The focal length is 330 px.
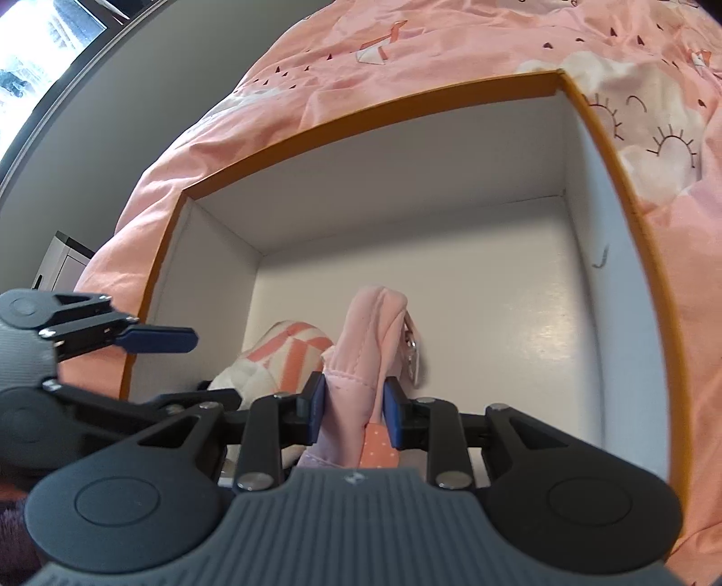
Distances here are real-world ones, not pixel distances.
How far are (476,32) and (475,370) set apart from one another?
42.4 cm

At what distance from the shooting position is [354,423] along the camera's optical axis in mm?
122

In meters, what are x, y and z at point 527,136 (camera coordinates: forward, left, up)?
(0.176, -0.109, 0.107)

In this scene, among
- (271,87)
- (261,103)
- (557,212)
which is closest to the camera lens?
(557,212)

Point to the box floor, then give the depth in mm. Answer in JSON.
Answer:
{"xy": [496, 324], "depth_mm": 217}

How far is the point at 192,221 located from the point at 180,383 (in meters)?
0.137

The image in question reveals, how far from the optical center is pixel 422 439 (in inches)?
3.47

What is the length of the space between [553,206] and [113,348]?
388 millimetres

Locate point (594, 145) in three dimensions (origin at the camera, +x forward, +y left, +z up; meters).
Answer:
(0.126, -0.121, 0.081)

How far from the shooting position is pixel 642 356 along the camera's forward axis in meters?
0.105

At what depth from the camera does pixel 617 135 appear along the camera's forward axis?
0.207 meters

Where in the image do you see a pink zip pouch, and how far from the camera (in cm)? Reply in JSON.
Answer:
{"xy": [369, 324], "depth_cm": 13.9}

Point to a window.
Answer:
(40, 58)

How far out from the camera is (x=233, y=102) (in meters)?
0.470

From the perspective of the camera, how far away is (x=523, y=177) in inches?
8.33

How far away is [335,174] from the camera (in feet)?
0.771

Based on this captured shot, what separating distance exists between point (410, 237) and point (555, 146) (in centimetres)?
13.9

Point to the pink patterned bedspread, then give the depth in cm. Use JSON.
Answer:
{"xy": [406, 45], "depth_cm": 36.2}

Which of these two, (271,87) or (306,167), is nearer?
(306,167)

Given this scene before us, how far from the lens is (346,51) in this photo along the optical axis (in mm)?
441

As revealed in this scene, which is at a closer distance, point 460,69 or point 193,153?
point 460,69
